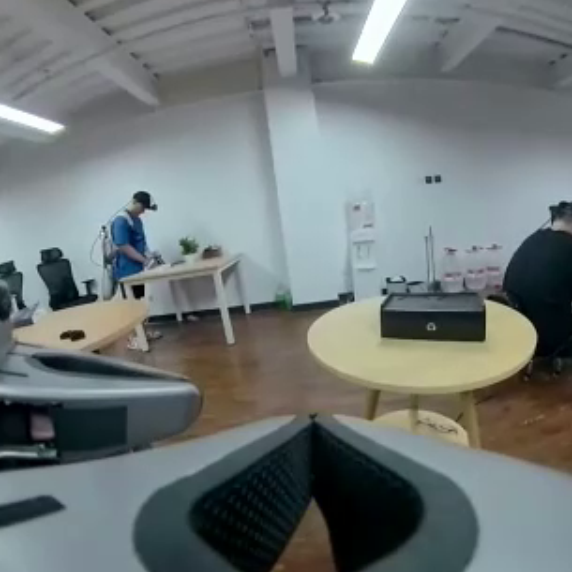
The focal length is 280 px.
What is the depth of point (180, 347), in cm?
254.4
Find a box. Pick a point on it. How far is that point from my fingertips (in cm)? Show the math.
Where the fingertips would meet: pixel (292, 410), depth ≈ 10.7 cm
Box: pixel (434, 317), depth ≈ 59.9 cm
Ahead = object depth - fingertip depth = 59.9 - 10.7 = 49.2 cm
Right of the fingertips ≈ 28.5 cm
Down from the fingertips ≈ 3.8 cm
Total distance = √(ahead² + right² + down²) = √(49.2² + 28.5² + 3.8²) = 57.0 cm
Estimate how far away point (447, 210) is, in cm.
316.8
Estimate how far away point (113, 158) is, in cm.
298.2
